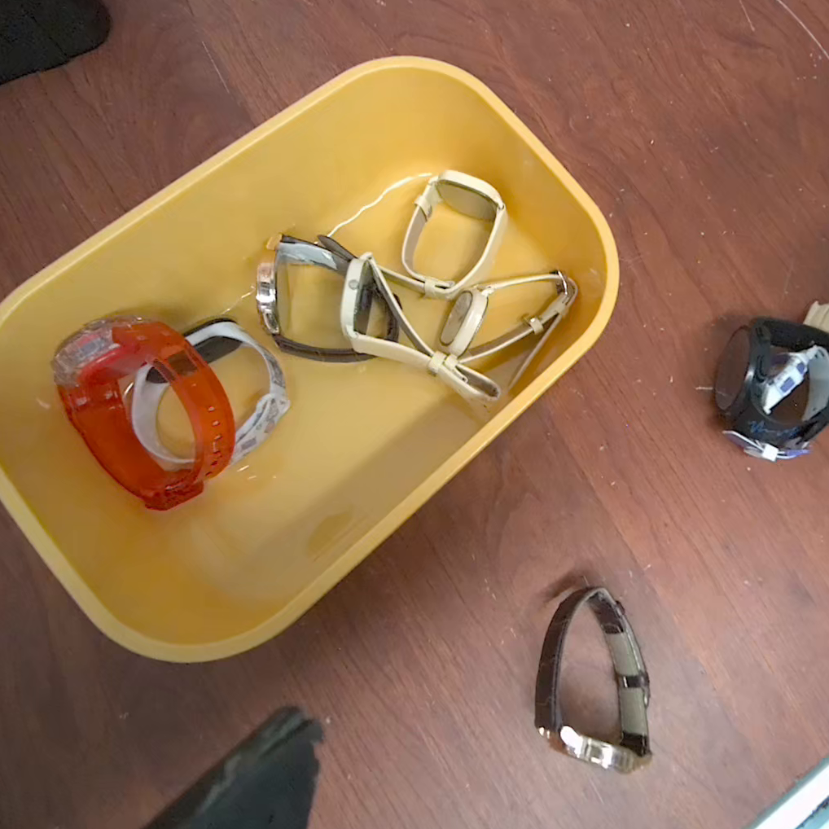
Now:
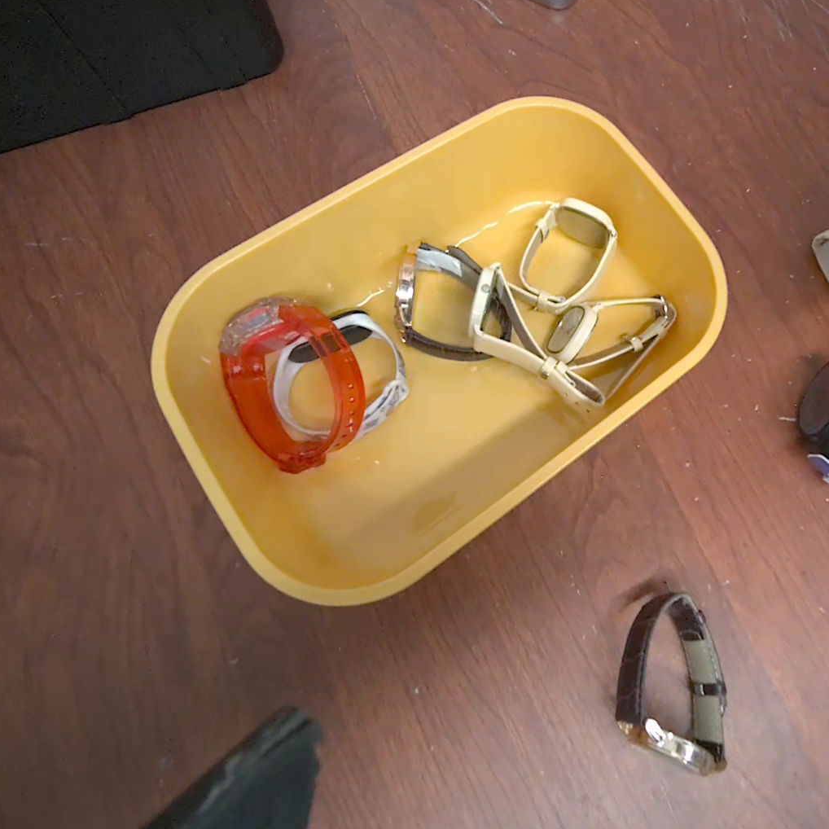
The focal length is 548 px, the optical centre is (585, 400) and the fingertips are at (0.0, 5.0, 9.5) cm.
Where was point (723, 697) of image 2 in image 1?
[647, 688]
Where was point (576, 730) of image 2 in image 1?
[500, 738]
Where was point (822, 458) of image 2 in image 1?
[735, 433]
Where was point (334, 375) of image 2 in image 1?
[188, 400]
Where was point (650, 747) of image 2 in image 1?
[570, 755]
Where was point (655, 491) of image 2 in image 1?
[568, 480]
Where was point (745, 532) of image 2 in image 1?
[665, 511]
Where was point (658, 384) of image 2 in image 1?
[553, 370]
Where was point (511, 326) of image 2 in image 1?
[395, 320]
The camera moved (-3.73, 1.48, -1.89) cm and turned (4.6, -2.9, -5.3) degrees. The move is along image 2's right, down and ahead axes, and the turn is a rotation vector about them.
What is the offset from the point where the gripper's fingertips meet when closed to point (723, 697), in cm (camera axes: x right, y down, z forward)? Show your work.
In image 1: (647, 688)
Lens distortion: small
Without the rotation = (647, 688) rotated by (-4.6, 2.9, 5.3) degrees = (648, 755)
Disparity in x = 648 - 723 = -75 px
Pixels from centre = 648 - 585 = 63 px
Depth = (focal length * move right - pixels from centre * move ahead) / disparity = (548 * (-3.73) - 63 * (-1.89)) / (-75) = (-2044.04 - (-119.07)) / (-75) = -1924.97 / (-75) = 25.7 cm
Right of the camera ~ 6.5 cm
Down from the camera ~ 13.1 cm
Offset = (right, down, depth) - fingertips = (6.5, 13.1, 25.7) - (0.0, 5.0, 9.5) = (6.5, 8.1, 16.2) cm
Between the fingers? no
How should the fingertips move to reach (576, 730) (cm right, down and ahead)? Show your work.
In image 1: (500, 738)
Lens distortion: small
Without the rotation = (500, 738) rotated by (-4.6, 2.9, 5.3) degrees = (490, 790)
Disparity in x = 490 - 576 = -86 px
Pixels from centre = 490 - 585 = -95 px
Depth = (focal length * move right - pixels from centre * move ahead) / disparity = (548 * (-3.73) - (-95) * (-1.89)) / (-86) = (-2044.04 - 179.55) / (-86) = -2223.59 / (-86) = 25.9 cm
Right of the camera ~ -0.4 cm
Down from the camera ~ 14.7 cm
Offset = (right, down, depth) - fingertips = (-0.4, 14.7, 25.9) - (0.0, 5.0, 9.5) = (-0.4, 9.7, 16.4) cm
Between the fingers? no
